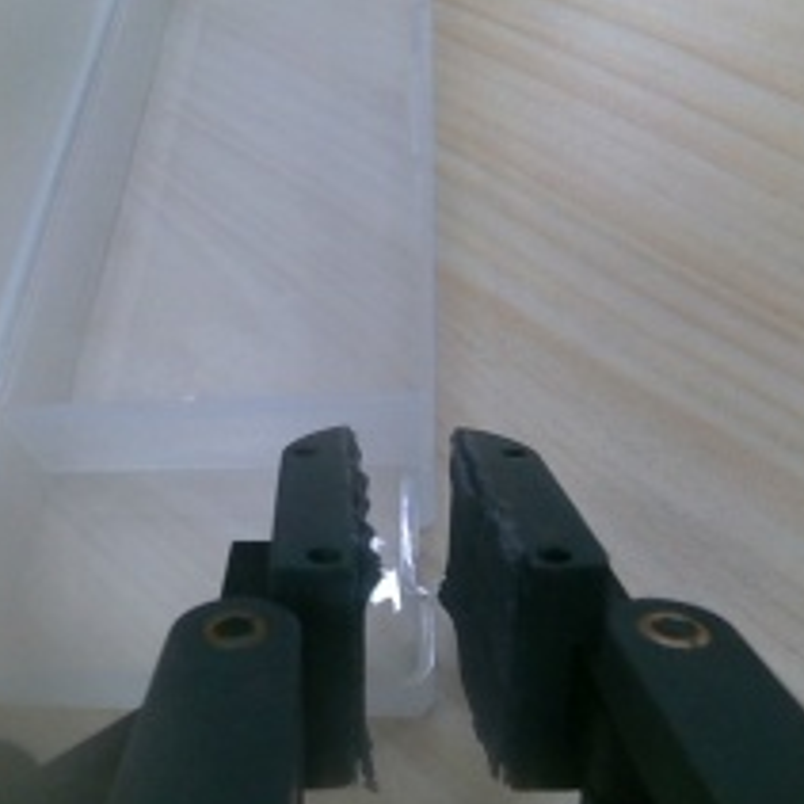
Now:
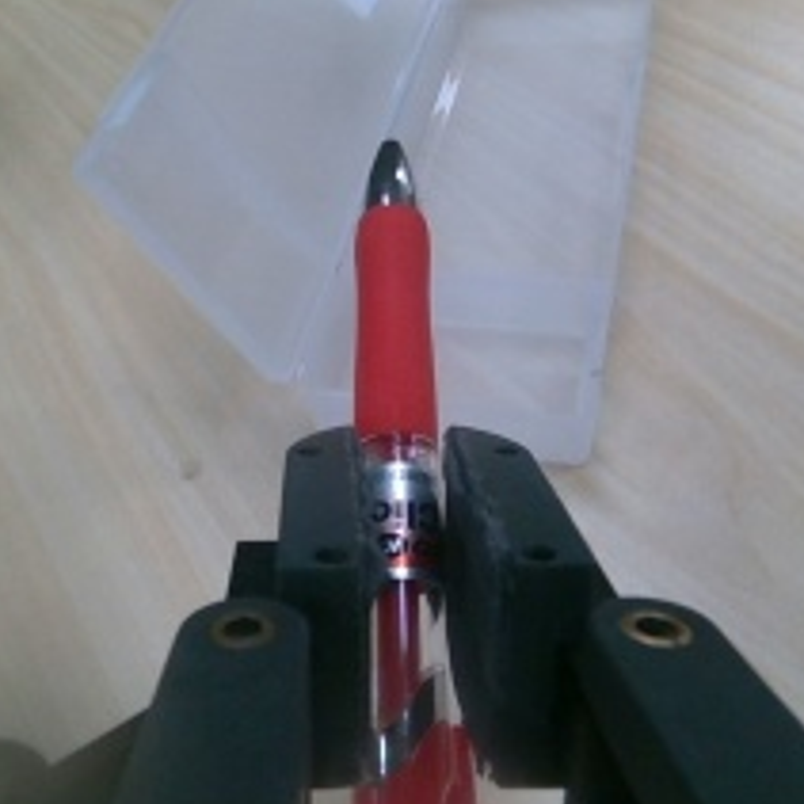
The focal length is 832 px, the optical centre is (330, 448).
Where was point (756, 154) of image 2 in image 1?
[603, 131]
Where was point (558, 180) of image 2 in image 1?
[332, 199]
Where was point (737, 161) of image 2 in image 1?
[579, 146]
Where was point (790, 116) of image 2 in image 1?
[638, 70]
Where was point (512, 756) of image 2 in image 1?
on the gripper
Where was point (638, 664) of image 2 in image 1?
on the gripper
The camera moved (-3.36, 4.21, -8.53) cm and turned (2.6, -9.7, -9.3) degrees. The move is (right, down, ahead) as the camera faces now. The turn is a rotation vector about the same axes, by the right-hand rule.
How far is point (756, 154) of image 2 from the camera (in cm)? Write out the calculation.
In image 1: (603, 131)
Lens distortion: small
With the camera's turn undone = (603, 131) rotated by (-2.6, 9.7, 9.3) degrees = (813, 213)
Parallax in y = 213 − 154 = 59 px
Pixels from centre = 213 − 448 = -235 px
Depth = (focal length × move down − pixels from centre × move ahead) ÷ parallax = (832 × 4.21 − (-235) × (-8.53)) ÷ 59 = (3502.72 − 2004.55) ÷ 59 = 1498.17 ÷ 59 = 25.4 cm
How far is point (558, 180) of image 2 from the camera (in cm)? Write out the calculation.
In image 1: (332, 199)
Lens distortion: small
With the camera's turn undone = (332, 199) rotated by (-2.6, 9.7, 9.3) degrees = (511, 250)
Parallax in y = 250 − 180 = 70 px
Pixels from centre = 250 − 448 = -198 px
Depth = (focal length × move down − pixels from centre × move ahead) ÷ parallax = (832 × 4.21 − (-198) × (-8.53)) ÷ 70 = (3502.72 − 1688.94) ÷ 70 = 1813.78 ÷ 70 = 25.9 cm
